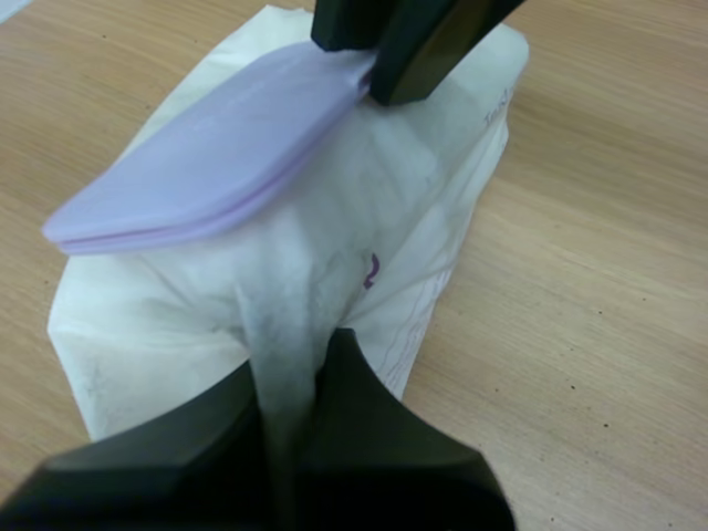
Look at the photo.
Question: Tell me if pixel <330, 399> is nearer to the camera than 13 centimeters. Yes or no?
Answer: Yes

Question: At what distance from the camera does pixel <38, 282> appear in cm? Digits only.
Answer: 18.0

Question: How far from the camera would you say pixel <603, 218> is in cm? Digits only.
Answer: 20.0

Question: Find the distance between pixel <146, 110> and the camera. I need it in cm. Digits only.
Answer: 22.5

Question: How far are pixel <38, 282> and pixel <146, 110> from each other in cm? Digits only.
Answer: 10.3

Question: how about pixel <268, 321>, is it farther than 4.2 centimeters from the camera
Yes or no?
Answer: Yes

